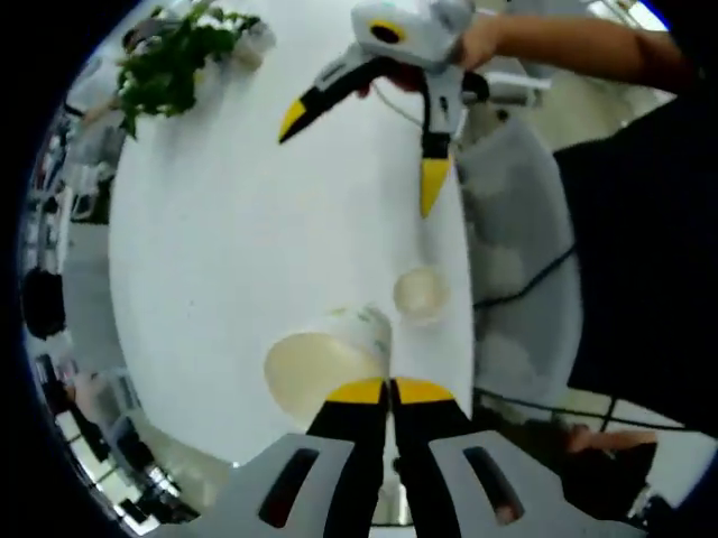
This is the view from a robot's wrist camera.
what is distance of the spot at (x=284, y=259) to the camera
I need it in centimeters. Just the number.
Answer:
40.2
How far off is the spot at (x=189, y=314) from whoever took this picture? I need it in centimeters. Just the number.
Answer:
42.1
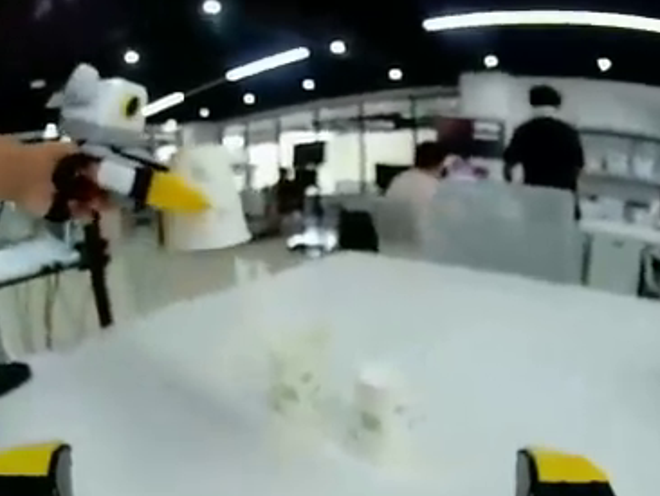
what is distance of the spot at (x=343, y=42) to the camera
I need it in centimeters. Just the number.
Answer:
403.2
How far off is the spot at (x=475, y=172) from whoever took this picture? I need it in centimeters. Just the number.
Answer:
295.9
